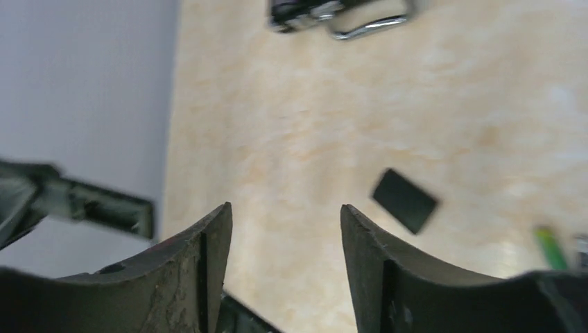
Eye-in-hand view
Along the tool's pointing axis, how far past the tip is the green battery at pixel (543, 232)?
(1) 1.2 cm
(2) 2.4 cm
2
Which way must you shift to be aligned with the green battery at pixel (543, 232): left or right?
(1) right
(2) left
1
